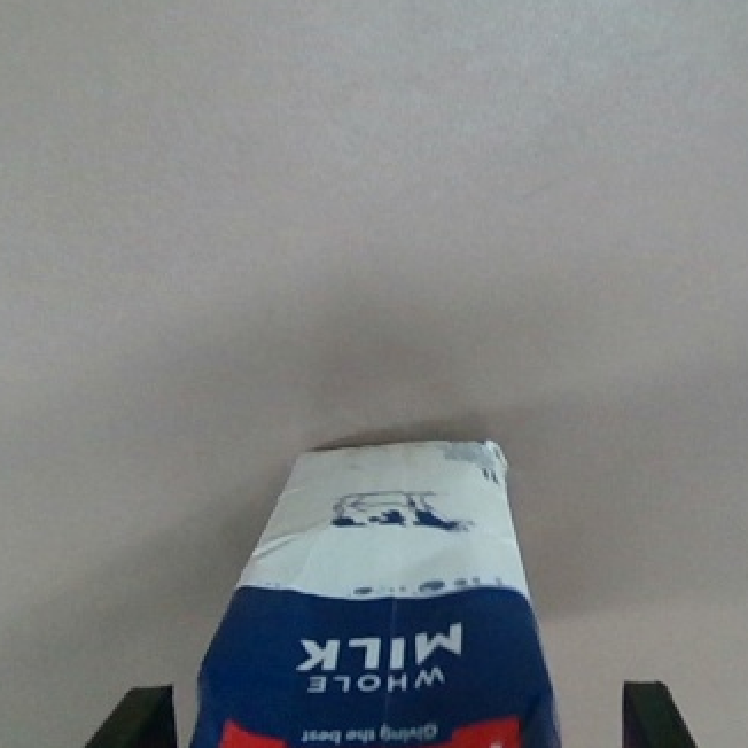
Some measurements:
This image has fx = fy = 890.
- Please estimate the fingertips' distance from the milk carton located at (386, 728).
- 1.3 centimetres
